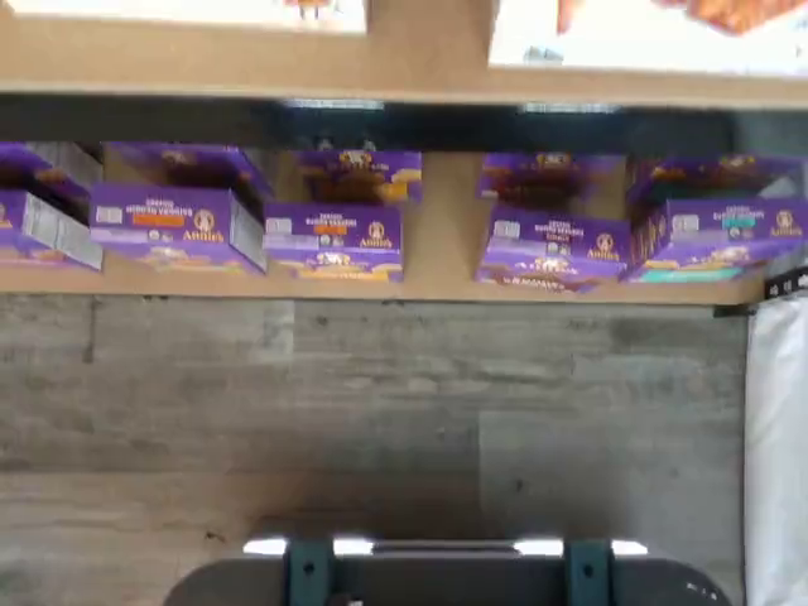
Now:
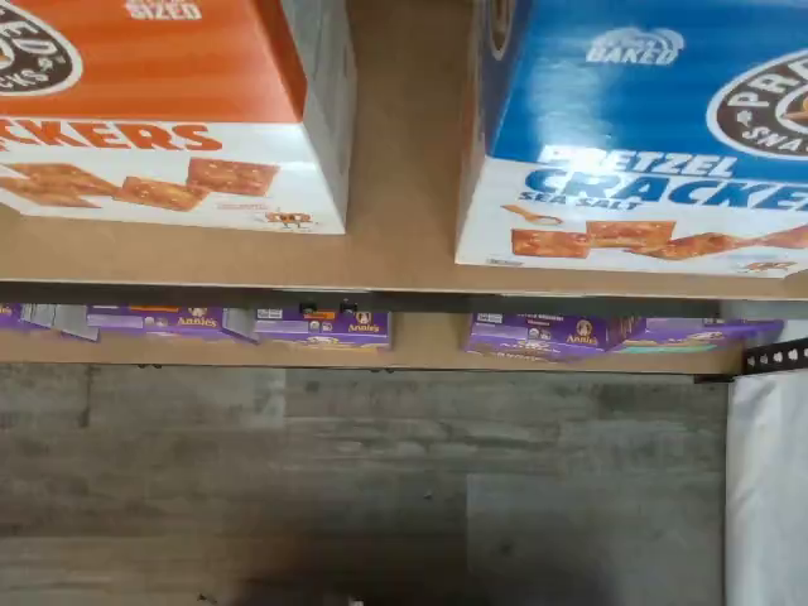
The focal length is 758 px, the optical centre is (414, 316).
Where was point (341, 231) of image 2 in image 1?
[362, 28]
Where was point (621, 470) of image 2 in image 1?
[638, 406]
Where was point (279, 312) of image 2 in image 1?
[288, 223]
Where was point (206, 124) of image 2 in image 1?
out of view
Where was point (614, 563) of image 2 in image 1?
[630, 500]
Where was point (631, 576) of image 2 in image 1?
[648, 513]
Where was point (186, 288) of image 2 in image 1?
[192, 101]
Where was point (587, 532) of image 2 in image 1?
[603, 468]
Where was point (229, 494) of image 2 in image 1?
[237, 430]
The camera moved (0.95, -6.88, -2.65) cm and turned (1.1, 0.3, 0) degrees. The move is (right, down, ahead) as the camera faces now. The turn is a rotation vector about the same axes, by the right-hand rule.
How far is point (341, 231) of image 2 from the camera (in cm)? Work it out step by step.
Match in image 1: (362, 28)
Lens distortion: small
Corrected for the turn = (362, 28) rotated by (-1.1, -0.3, 0) degrees = (358, 44)
Disparity in y = 44 - 231 = -187 px
Pixels from centre = 44 - 316 = -272 px
Depth = (focal length * move down - pixels from centre * move ahead) / disparity = (758 * (-6.88) - (-272) * (-2.65)) / (-187) = (-5215.04 - 720.8) / (-187) = -5935.84 / (-187) = 31.7 cm
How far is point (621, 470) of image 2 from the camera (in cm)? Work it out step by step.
Match in image 1: (638, 406)
Lens distortion: small
Corrected for the turn = (638, 406) rotated by (-1.1, -0.3, 0) degrees = (634, 421)
Disparity in y = 421 - 470 = -49 px
Pixels from centre = 421 - 316 = 105 px
Depth = (focal length * move down - pixels from centre * move ahead) / disparity = (758 * (-6.88) - 105 * (-2.65)) / (-49) = (-5215.04 - (-278.25)) / (-49) = -4936.79 / (-49) = 100.8 cm
